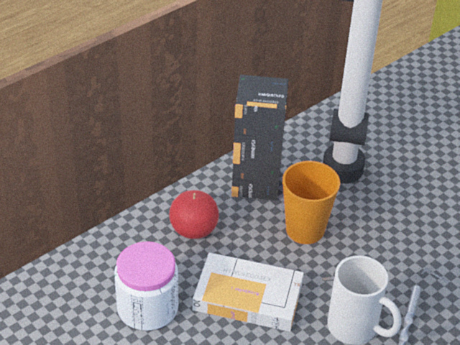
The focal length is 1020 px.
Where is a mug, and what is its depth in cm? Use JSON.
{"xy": [358, 310], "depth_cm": 138.8}
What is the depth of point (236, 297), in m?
1.460
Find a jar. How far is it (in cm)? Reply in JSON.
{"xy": [146, 285], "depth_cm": 137.9}
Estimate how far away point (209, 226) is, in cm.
154.1
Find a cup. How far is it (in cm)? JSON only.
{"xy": [305, 212], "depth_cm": 151.2}
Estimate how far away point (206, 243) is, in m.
1.570
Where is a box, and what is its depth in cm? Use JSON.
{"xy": [259, 136], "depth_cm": 154.6}
